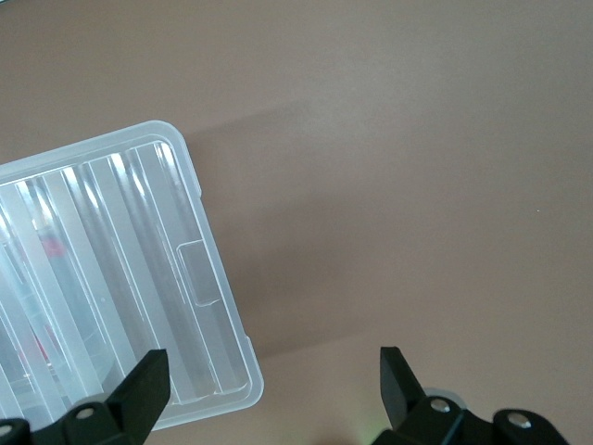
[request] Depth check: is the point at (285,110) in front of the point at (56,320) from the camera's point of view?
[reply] no
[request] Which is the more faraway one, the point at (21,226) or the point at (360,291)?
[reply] The farther one is the point at (360,291).
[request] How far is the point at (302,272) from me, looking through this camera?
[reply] 63.1 cm or so.
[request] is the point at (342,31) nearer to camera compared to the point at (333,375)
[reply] yes
